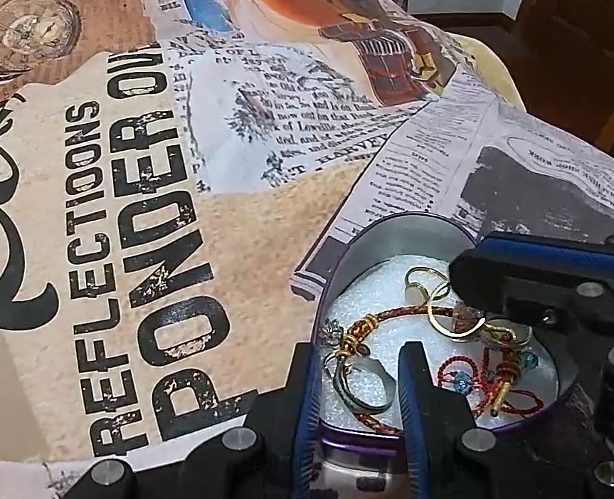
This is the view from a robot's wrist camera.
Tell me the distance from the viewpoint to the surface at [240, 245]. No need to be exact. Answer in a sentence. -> The z-distance from the camera to the surface at [240, 245] is 8 inches.
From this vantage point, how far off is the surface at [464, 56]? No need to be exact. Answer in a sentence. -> The camera sees the surface at [464, 56] at a depth of 18 inches.
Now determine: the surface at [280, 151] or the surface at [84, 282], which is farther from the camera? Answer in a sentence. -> Comparing how far the surface at [280, 151] and the surface at [84, 282] are from the camera, the farther is the surface at [280, 151].
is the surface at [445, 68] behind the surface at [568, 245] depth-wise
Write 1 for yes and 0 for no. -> 1
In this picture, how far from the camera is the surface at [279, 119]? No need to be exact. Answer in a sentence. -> The estimated depth of the surface at [279, 119] from the camera is 11 inches.
